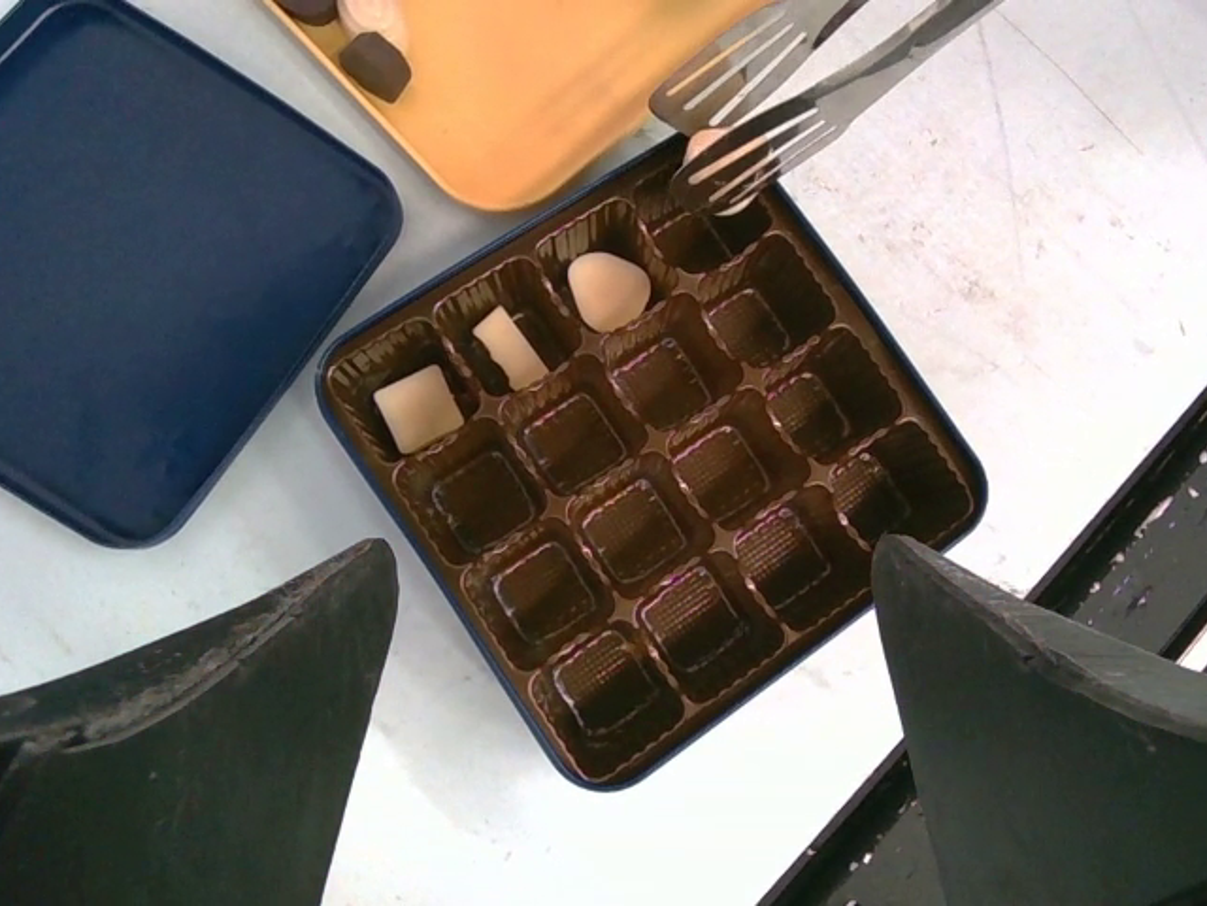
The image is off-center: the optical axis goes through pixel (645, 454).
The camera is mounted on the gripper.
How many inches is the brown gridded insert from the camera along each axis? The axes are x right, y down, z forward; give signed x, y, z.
(0.2, 0.7, 12.8)
